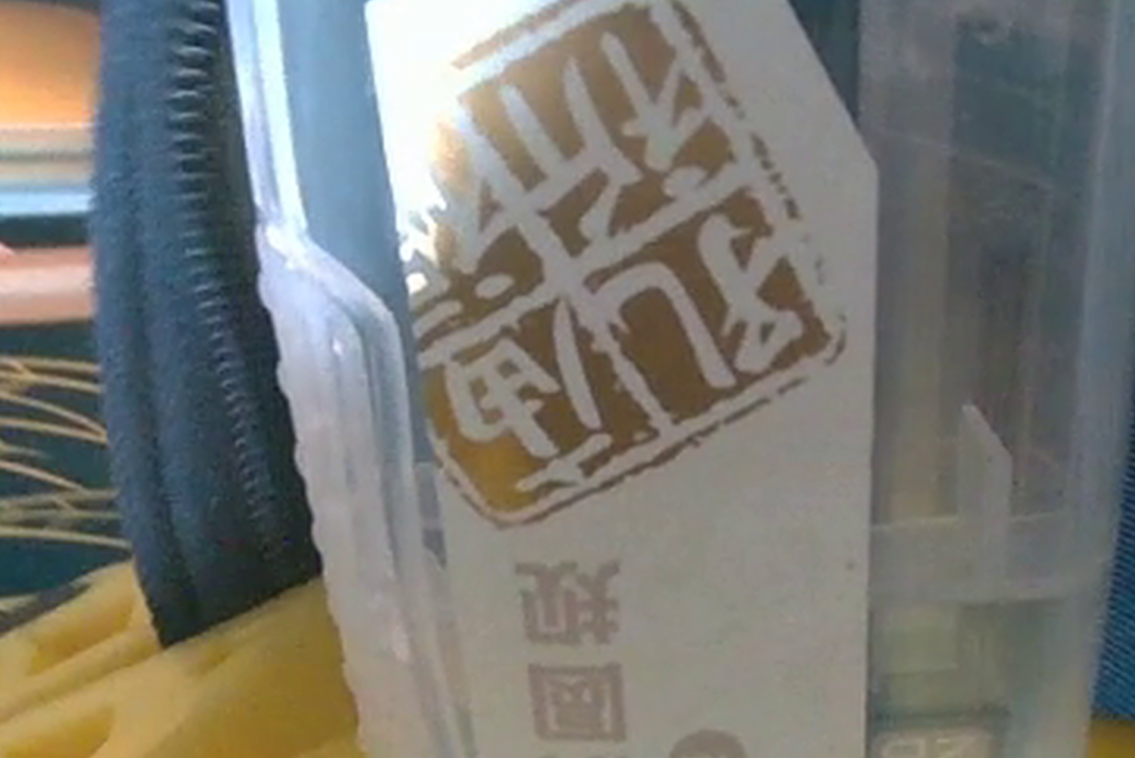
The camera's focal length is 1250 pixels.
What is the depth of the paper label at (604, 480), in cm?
6.7
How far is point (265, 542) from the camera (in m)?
0.097
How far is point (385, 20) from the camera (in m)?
0.060
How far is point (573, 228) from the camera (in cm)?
6.2
